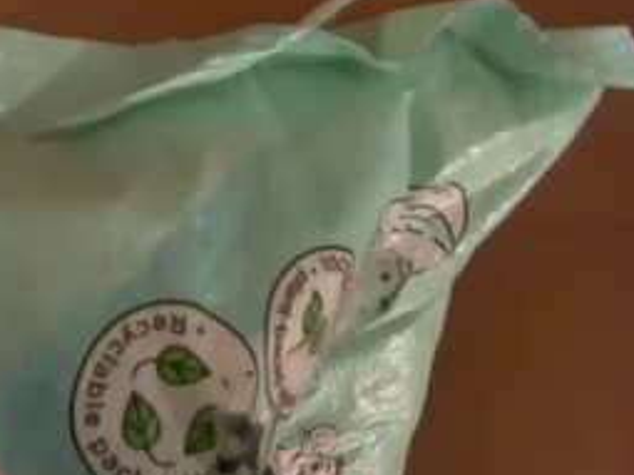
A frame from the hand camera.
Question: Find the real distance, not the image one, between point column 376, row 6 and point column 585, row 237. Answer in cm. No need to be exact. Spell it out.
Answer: fifteen centimetres

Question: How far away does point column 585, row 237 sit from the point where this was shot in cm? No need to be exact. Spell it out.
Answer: thirty-two centimetres

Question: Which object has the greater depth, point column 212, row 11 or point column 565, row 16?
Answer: point column 565, row 16

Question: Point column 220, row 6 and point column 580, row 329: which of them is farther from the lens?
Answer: point column 580, row 329

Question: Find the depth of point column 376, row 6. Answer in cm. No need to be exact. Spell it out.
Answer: twenty-one centimetres

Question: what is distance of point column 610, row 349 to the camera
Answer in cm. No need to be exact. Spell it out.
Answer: thirty-six centimetres

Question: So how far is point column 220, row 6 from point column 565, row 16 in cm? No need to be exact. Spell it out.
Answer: fourteen centimetres

